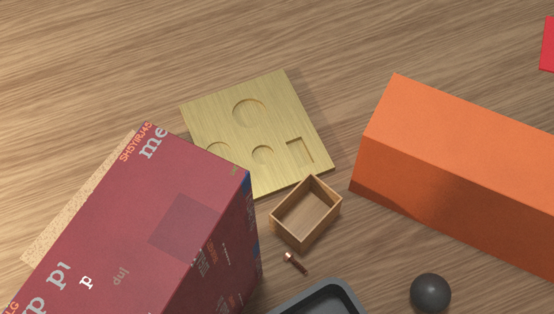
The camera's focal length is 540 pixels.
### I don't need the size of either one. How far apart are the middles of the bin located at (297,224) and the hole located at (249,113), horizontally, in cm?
14.8

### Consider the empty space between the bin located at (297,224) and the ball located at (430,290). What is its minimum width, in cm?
10.4

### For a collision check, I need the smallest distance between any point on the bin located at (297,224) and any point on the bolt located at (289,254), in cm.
0.4

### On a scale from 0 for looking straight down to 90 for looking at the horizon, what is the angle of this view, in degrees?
27

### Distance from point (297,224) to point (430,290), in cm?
15.3

